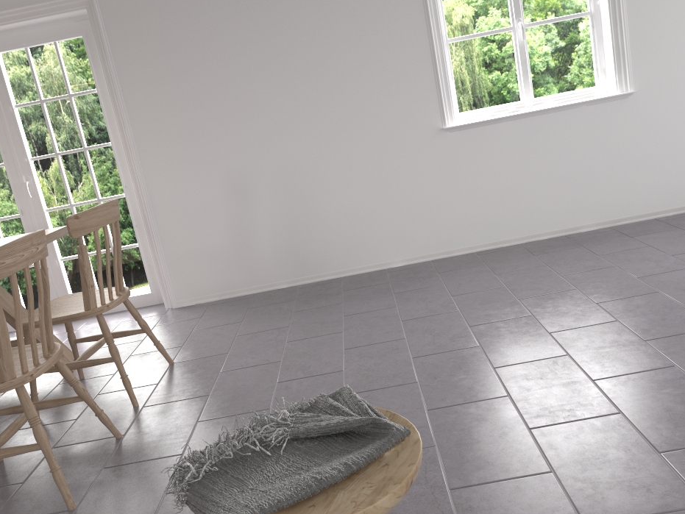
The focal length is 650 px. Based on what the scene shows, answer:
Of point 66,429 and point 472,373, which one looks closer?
point 472,373

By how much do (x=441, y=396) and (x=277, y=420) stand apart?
47.9 inches

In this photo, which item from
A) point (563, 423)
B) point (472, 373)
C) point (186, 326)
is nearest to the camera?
point (563, 423)

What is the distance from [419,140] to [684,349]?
7.40 ft

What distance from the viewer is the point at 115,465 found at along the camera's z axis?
2.43 meters

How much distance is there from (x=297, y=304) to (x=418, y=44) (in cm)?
181

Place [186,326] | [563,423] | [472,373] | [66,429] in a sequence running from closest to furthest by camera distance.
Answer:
[563,423] → [472,373] → [66,429] → [186,326]

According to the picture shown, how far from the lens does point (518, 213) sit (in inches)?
172

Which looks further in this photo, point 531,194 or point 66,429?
point 531,194

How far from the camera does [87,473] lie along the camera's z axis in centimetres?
241

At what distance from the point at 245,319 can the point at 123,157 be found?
1.49 m

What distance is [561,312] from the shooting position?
10.0 ft

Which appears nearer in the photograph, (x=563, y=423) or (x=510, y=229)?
(x=563, y=423)

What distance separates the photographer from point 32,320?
2.25 metres

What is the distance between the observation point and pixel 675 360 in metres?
2.38

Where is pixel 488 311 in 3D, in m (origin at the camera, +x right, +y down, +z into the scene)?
(0.73, 0.27, 3.25)

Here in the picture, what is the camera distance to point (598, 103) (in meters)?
4.20

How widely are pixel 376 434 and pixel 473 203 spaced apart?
3.22 meters

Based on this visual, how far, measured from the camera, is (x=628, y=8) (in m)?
4.07

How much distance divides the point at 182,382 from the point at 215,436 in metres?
0.67

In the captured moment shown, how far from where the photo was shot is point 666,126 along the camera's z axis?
424 cm

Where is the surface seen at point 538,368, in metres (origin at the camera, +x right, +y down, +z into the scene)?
(0.76, 0.43, 2.54)

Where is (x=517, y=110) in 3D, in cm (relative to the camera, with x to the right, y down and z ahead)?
(118, -99, 438)
